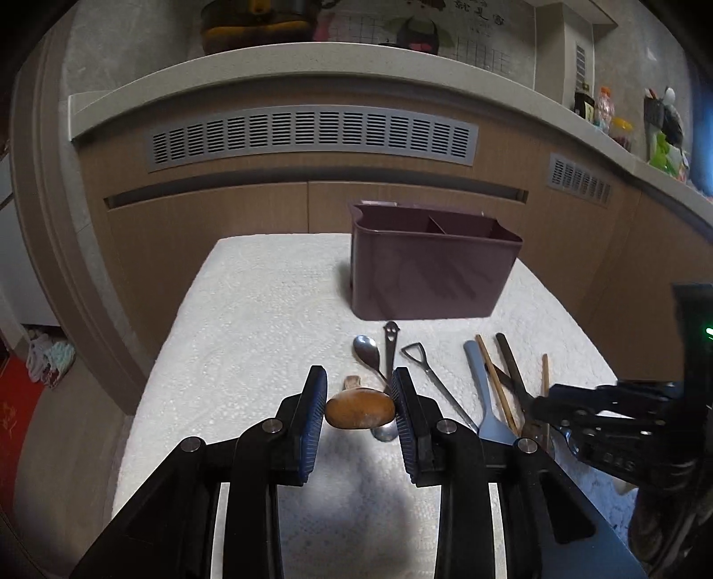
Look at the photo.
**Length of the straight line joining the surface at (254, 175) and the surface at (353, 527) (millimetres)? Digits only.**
484

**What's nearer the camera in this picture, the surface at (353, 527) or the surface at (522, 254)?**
surface at (353, 527)

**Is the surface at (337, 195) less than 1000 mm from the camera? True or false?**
True

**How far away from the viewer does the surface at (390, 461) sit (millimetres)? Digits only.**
176

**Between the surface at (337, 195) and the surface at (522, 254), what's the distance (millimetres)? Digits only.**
440

